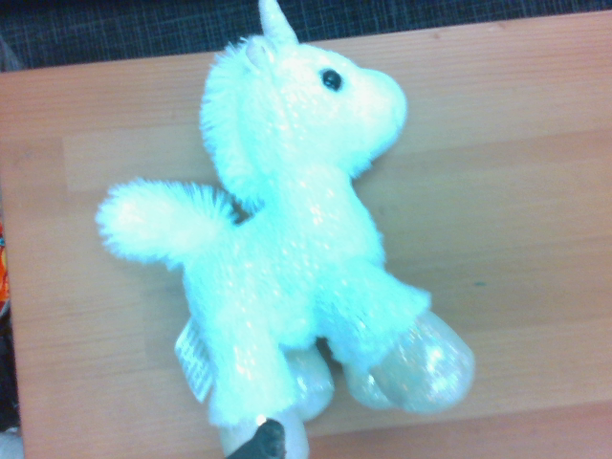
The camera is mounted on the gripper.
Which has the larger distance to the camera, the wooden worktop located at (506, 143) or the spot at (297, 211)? the wooden worktop located at (506, 143)
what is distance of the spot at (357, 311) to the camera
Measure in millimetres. 250 mm
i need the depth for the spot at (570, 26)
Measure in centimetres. 33.2 cm
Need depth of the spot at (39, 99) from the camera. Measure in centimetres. 31.7 cm
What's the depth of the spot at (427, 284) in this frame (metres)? 0.319 m
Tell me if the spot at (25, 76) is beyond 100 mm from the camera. yes
